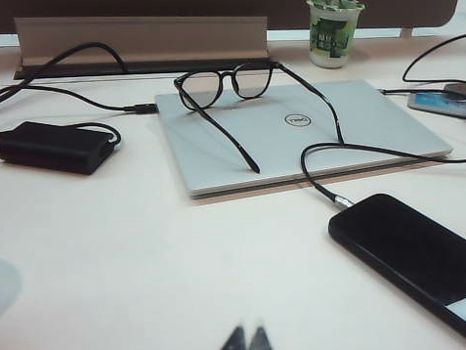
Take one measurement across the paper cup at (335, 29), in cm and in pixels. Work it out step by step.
True size ≈ 9.6 cm
Opposite edges: (335, 5), (335, 66)
Apparent size = 66 − 5 = 61 px
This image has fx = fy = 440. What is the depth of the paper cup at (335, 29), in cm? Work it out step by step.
Depth = focal length × true size / apparent size = 440 × 9.6 / 61 = 69.2 cm
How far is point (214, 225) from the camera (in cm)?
37.1
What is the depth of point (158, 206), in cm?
38.4
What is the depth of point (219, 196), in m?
0.405
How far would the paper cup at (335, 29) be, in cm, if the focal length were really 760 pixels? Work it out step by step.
Depth = focal length × true size / apparent size = 760 × 9.6 / 61 = 119.6 cm
